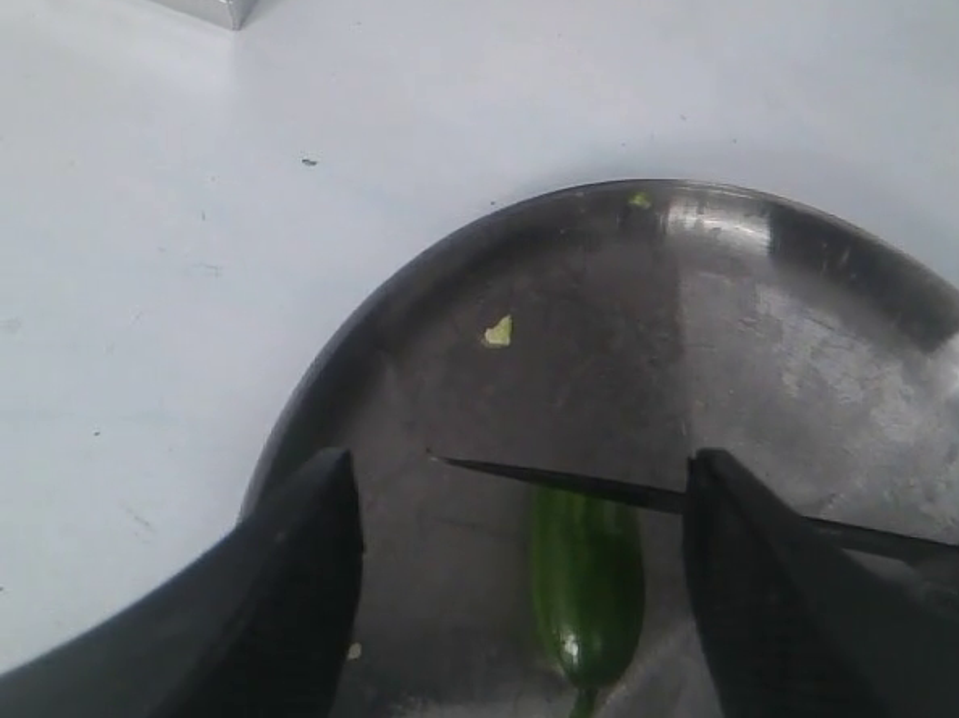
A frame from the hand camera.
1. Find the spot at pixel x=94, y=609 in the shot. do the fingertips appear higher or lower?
higher
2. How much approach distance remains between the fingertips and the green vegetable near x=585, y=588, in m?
0.062 m
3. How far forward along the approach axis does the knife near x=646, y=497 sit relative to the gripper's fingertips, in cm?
10.0 cm
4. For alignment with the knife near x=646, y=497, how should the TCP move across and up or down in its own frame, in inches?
1.5 in to the right and 2.7 in down
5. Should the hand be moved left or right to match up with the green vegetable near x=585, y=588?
right
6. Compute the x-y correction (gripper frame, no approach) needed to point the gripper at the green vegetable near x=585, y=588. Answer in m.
0.016 m to the right and 0.068 m down
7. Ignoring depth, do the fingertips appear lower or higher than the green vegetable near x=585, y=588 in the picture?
higher
